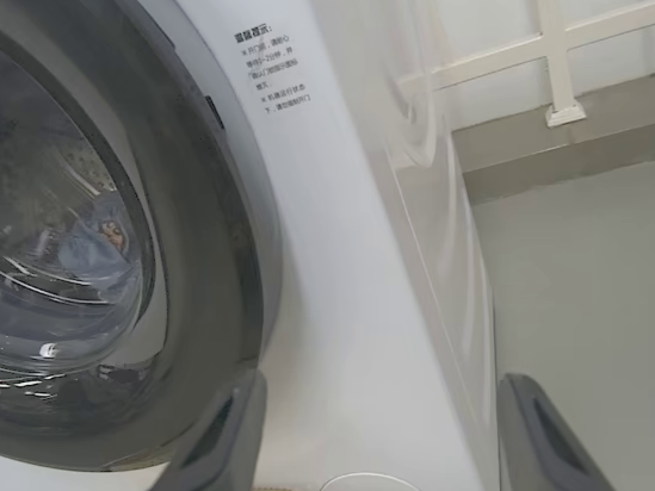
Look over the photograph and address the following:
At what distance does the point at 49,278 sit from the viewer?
505 millimetres

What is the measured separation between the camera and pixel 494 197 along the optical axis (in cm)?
104.9

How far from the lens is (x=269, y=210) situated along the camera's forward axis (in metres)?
0.357

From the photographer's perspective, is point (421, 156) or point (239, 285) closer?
point (239, 285)

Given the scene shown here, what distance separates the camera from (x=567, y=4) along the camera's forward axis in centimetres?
98.7

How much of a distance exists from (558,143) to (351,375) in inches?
28.03

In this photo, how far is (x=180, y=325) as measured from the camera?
383 millimetres

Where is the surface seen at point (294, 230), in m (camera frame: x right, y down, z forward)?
(-0.020, -0.009, 0.374)

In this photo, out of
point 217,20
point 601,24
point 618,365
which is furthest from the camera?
point 601,24

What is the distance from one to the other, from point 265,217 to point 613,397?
1.497 ft

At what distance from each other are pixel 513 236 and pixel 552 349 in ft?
0.956

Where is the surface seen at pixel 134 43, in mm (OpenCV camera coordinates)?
(-90, -95, 287)

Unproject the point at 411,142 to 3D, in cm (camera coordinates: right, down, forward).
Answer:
(6.7, -8.1, 46.7)

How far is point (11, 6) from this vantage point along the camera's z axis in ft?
0.996

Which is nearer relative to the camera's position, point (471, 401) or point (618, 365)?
point (471, 401)

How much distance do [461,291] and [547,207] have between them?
506mm

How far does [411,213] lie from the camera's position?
415 millimetres

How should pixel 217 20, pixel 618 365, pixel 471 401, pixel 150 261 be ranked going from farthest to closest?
pixel 618 365 > pixel 471 401 > pixel 150 261 > pixel 217 20

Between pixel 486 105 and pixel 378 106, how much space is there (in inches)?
30.55

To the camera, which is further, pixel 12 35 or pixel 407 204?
pixel 407 204

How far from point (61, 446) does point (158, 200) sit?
270 mm

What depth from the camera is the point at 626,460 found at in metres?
0.523

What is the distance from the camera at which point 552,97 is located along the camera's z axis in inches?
40.77
